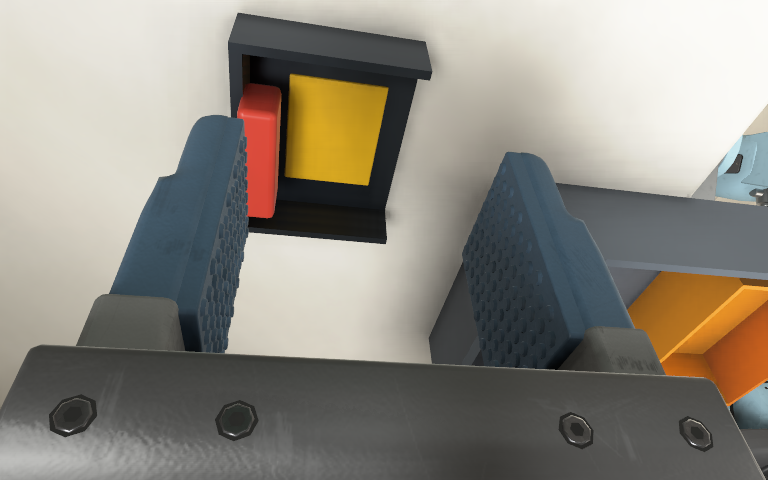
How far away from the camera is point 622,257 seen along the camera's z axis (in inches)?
10.04

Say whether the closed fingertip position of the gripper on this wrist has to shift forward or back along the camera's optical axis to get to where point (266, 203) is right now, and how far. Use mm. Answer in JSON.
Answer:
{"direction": "forward", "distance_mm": 107}

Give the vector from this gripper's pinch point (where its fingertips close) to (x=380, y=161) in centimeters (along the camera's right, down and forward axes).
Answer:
(0.2, -3.0, 13.7)

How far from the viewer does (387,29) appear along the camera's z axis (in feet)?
0.72

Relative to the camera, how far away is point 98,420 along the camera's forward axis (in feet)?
0.19

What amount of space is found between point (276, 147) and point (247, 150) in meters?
0.01

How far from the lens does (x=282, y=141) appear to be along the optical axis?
25.5 cm

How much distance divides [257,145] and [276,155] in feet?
0.04

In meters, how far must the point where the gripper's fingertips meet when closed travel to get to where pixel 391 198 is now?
0.16

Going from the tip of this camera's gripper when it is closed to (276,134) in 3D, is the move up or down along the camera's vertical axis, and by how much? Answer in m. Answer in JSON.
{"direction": "up", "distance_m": 0.032}

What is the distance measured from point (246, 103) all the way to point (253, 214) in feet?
0.19

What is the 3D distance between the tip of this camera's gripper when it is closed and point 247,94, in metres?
0.11

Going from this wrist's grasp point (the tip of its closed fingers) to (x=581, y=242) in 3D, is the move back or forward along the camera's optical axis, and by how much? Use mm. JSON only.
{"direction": "back", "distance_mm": 28}

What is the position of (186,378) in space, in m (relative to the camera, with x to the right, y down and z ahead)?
(-0.024, 0.017, 0.062)

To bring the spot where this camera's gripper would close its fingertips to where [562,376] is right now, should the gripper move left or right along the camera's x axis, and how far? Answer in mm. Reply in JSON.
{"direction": "right", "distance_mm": 29}

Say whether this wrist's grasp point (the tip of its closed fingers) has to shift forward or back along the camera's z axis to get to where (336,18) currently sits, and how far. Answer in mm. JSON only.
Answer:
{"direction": "forward", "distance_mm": 84}

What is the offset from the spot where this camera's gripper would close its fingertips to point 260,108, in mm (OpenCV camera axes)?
(-46, -41, 75)

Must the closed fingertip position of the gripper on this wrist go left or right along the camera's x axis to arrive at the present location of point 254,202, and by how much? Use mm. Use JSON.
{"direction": "left", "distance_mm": 56}

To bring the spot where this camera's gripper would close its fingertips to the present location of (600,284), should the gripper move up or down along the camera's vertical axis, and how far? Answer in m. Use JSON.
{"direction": "down", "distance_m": 0.020}

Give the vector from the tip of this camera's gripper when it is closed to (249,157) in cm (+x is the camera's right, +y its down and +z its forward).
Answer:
(-5.3, -2.4, 8.7)
